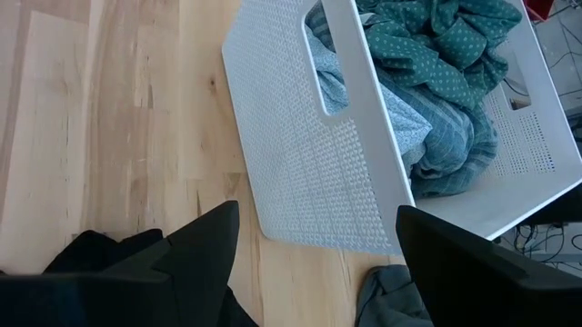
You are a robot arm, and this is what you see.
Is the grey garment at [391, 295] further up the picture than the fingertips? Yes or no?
no
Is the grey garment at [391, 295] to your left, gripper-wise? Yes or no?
no
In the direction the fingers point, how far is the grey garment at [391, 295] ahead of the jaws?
22.1 centimetres
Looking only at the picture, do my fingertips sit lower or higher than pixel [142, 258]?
higher
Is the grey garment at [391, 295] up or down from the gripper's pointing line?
down
